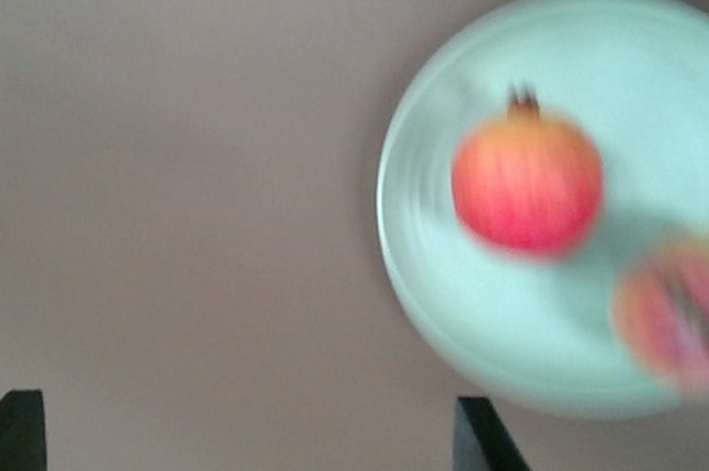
A straight line from the mint green plate at pixel (699,132) to the red fruit at pixel (526,171) would be 13cm long.
Measured across, the red fruit at pixel (526,171) comes to 7cm.
The mint green plate at pixel (699,132) is at a depth of 38cm.
The red fruit at pixel (526,171) is at a depth of 32cm.
